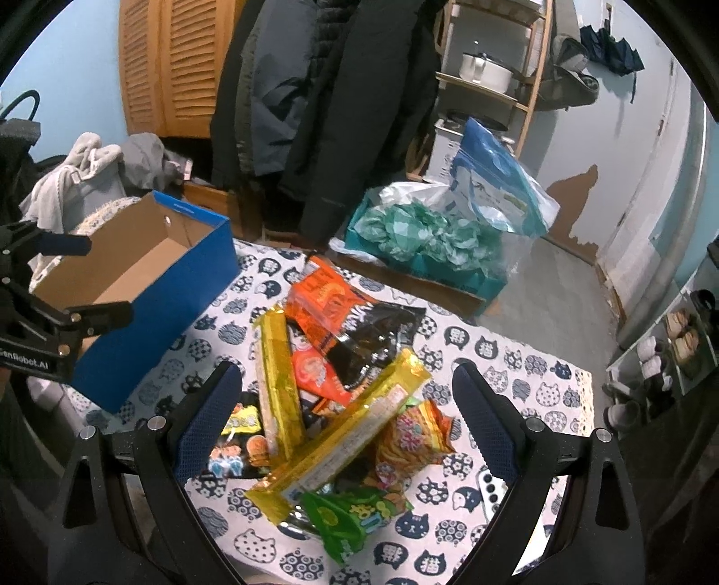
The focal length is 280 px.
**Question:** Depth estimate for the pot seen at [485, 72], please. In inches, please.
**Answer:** 18.6 inches

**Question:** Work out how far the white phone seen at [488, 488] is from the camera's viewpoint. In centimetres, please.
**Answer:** 24.0 centimetres

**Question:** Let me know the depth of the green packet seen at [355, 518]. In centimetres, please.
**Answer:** 17.1 centimetres

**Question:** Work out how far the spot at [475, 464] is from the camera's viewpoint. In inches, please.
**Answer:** 10.7 inches

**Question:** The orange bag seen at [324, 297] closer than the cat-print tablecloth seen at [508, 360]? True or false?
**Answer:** true

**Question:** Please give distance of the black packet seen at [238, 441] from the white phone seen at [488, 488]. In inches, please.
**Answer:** 11.7 inches

